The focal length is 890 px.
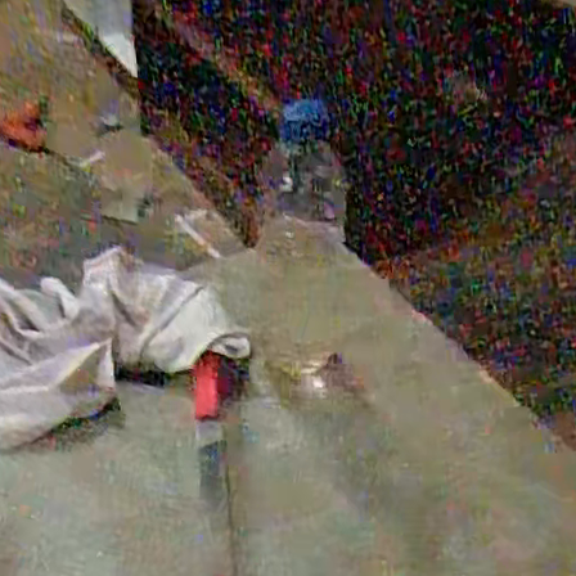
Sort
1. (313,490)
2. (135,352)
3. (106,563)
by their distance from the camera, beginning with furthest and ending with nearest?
(135,352)
(313,490)
(106,563)

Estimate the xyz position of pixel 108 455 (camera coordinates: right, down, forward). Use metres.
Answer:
(-0.132, 0.124, 0.651)

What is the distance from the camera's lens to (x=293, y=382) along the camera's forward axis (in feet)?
2.356

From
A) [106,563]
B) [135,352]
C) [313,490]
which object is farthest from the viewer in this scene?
[135,352]

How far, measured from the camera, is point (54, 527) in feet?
1.984

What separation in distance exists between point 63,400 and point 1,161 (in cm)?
22.0

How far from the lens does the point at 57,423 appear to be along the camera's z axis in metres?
0.668

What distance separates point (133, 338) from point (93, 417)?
8.2 cm

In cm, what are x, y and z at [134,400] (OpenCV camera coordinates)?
(-11.9, 8.7, 68.6)

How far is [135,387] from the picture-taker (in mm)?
702

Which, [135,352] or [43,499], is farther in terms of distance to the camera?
[135,352]

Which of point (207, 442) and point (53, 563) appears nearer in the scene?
point (53, 563)

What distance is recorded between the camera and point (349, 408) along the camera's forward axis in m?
0.707

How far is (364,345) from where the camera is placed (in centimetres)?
77.4

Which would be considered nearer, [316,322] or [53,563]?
[53,563]

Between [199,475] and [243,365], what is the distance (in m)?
0.104

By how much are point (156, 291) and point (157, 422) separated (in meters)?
0.150

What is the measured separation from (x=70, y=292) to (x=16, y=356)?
75 mm

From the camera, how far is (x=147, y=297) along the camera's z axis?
30.40 inches

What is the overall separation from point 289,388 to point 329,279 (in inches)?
4.01

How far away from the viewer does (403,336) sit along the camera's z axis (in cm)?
77.4

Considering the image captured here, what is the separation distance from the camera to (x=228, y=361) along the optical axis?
71.0cm

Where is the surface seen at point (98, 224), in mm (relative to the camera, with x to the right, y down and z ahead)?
(-162, -54, 768)
